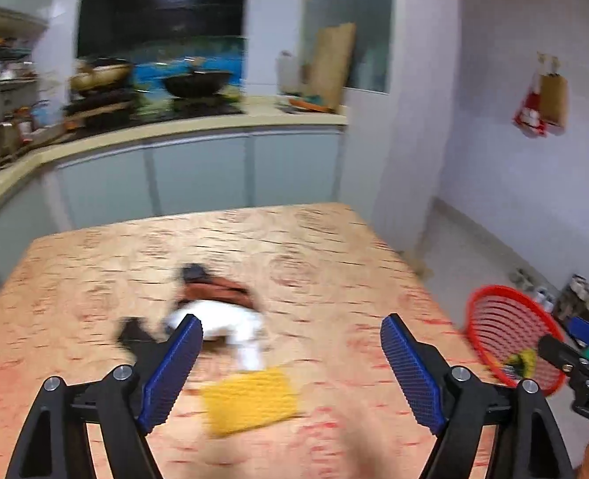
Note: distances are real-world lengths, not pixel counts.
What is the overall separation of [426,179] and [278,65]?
97.9 cm

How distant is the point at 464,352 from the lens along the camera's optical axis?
24.1 centimetres

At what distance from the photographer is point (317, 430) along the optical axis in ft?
0.59

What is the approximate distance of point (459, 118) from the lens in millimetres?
1787

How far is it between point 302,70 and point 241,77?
32.3cm

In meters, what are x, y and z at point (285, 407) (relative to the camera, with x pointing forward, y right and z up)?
(0.183, -0.007, -0.131)

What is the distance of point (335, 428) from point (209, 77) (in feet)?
3.60

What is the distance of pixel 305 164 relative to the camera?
1054mm

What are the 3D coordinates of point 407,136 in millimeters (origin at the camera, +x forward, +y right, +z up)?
(834, 391, 358)

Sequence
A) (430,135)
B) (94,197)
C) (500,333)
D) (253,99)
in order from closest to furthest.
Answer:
(500,333) < (94,197) < (430,135) < (253,99)

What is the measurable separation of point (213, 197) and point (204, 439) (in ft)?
2.96

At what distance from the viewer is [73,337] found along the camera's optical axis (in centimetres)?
21.6

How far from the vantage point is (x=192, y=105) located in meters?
1.01

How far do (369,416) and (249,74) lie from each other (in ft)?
4.97

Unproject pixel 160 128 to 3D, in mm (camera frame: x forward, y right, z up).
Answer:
(772, -442, 373)

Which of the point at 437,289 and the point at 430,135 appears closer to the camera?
the point at 430,135

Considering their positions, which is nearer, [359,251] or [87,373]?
[87,373]

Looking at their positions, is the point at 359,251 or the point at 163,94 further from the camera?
the point at 163,94

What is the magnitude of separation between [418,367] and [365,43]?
107.5 cm

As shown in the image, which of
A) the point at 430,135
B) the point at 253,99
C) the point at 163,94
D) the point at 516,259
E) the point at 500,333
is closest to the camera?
the point at 500,333

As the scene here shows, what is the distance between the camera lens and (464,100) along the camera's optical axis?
5.501ft

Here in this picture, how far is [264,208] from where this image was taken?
489mm

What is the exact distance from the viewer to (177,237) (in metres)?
0.40
